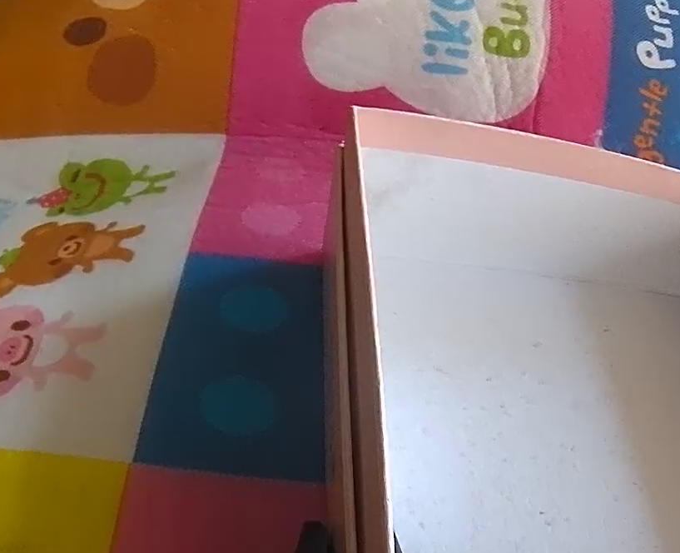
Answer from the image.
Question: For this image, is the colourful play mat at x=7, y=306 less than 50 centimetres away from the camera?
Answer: Yes

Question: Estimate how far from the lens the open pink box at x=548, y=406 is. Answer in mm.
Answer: 194 millimetres

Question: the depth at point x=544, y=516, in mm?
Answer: 165 millimetres

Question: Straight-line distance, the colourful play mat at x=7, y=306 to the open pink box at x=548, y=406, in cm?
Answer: 20.4 centimetres

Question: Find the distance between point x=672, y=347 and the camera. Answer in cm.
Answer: 22.5 centimetres

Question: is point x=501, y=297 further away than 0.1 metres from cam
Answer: Yes

